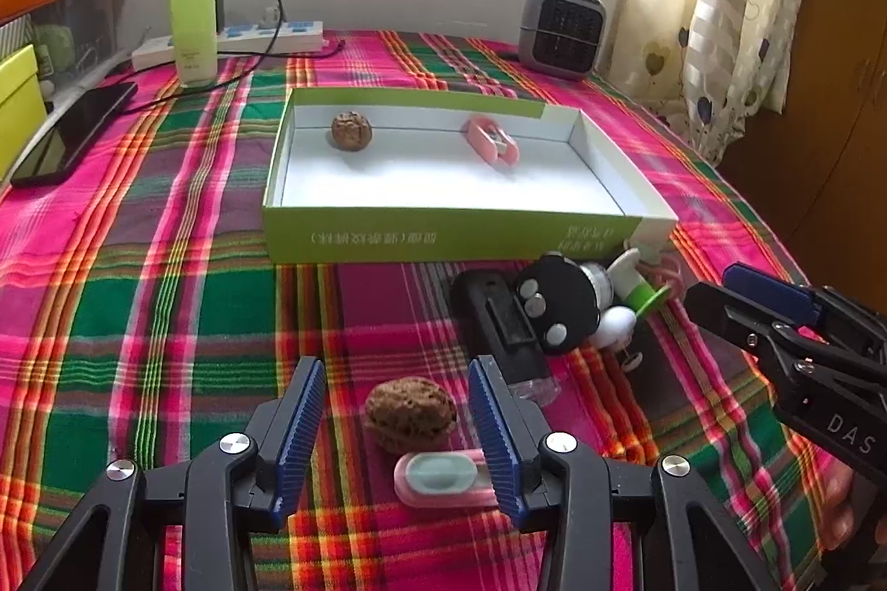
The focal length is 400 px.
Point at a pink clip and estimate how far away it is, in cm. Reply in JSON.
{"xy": [487, 139], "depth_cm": 27.2}
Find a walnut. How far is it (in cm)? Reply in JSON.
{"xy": [408, 413], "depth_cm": 12.3}
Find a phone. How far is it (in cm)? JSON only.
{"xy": [66, 141], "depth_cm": 24.6}
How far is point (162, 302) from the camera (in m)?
0.170
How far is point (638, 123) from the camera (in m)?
0.418
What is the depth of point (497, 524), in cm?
11.9
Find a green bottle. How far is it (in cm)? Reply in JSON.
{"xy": [193, 2], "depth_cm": 28.6}
